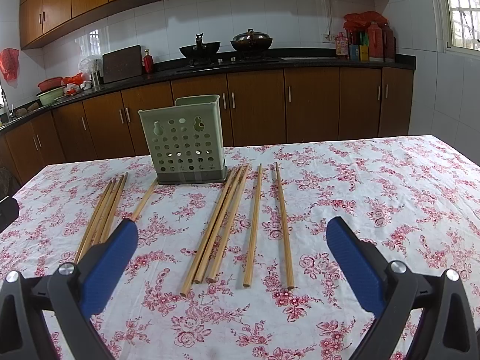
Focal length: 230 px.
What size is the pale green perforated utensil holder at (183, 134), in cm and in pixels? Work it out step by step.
True span ~ 15.3 cm
Edge pixels: (178, 98), (187, 183)
Span in the image = sqrt((187 - 178)**2 + (183 - 98)**2) = 85 px
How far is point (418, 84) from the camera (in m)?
1.296
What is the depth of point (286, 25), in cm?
171.7
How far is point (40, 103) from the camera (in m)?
1.651
